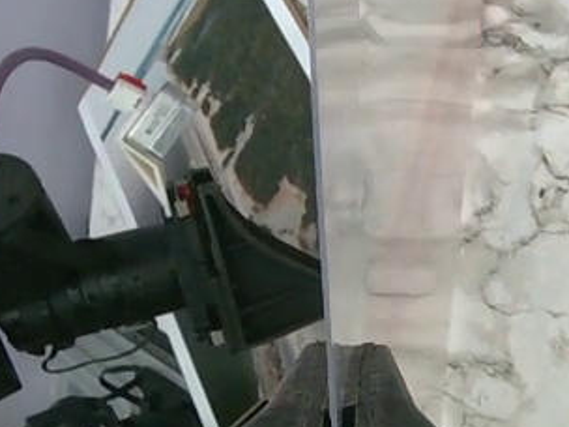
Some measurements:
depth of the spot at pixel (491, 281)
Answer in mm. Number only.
441

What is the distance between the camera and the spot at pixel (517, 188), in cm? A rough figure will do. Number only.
43

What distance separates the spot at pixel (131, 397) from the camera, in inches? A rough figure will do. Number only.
29

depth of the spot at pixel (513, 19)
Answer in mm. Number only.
430

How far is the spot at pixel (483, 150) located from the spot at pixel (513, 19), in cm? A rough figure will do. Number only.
8

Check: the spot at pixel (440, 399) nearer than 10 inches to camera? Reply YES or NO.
NO

